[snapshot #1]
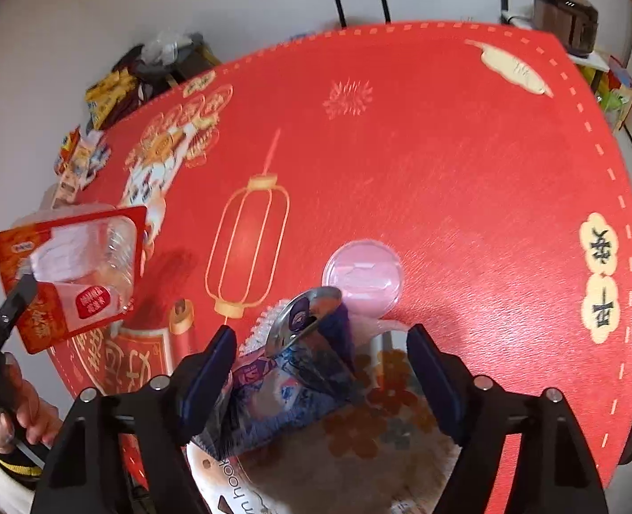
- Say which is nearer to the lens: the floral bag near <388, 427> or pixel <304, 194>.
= floral bag near <388, 427>
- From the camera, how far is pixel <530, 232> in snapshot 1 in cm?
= 17.4
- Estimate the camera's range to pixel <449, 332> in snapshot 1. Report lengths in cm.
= 18.3
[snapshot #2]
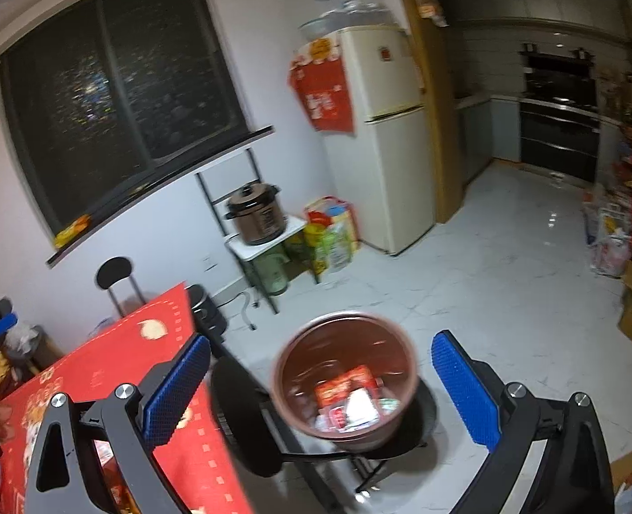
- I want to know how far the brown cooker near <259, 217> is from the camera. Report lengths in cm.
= 129.4
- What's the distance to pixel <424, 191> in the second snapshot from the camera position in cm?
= 163.4
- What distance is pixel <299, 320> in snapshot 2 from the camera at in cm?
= 149.5
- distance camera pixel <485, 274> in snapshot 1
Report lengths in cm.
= 18.3
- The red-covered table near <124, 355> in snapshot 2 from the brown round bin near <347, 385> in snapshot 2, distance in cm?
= 56.0
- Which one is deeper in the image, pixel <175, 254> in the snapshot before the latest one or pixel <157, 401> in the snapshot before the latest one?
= pixel <175, 254> in the snapshot before the latest one
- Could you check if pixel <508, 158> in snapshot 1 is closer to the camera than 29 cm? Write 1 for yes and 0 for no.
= 1
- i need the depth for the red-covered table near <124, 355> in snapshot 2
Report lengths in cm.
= 54.2
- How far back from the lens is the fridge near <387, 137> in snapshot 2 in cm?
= 129.0
